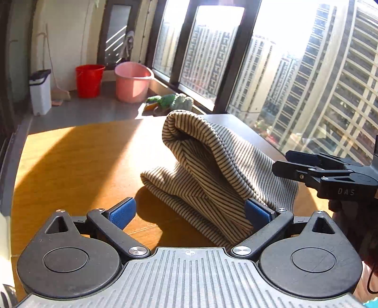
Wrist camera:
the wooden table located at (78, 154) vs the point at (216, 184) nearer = the point at (216, 184)
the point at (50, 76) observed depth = 1311 millimeters
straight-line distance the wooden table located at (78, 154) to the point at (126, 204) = 216 millimeters
